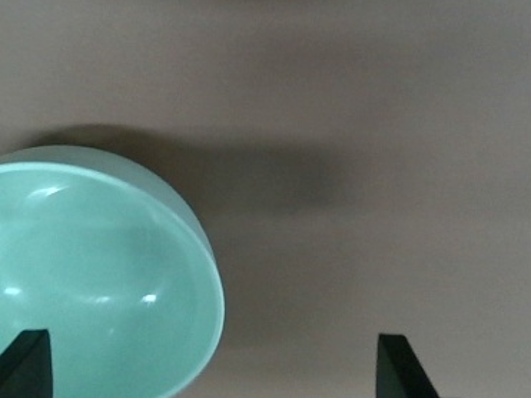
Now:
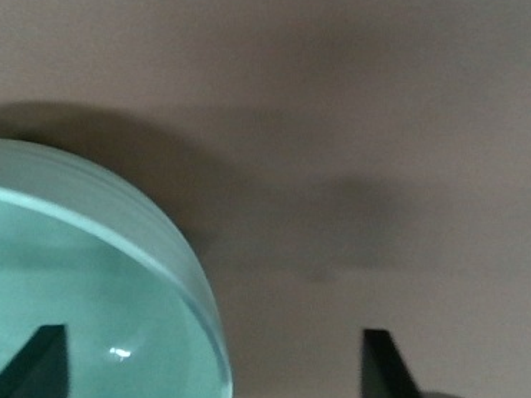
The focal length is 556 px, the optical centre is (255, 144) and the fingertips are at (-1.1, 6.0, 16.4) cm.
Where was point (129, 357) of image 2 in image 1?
[154, 305]
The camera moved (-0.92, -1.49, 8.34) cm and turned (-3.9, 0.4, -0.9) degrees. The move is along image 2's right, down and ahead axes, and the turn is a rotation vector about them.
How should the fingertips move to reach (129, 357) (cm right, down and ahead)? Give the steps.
In image 1: (154, 305)
Lens distortion: small
With the camera's turn undone = (154, 305) rotated by (3.9, -0.4, 0.9) degrees = (150, 263)
Shift in y = 263 - 357 = -94 px
Pixels from centre = 263 - 144 = 119 px
Depth = (focal length · move down - pixels from centre · move ahead) / shift = (556 · (-1.49) - 119 · 8.34) / (-94) = (-828.44 - 992.46) / (-94) = -1820.9 / (-94) = 19.4 cm
Right of the camera = (x - centre x) · depth / focal length = (129 - 255) · 19.4 / 556 = -4.4 cm
Down from the camera = (y - centre y) · depth / focal length = (357 - 144) · 19.4 / 556 = 7.4 cm
From the fingertips = (right, down, depth) - fingertips = (-4.4, 7.4, 19.4) - (-1.1, 6.0, 16.4) = (-3.3, 1.4, 3.0) cm
Between the fingers? no
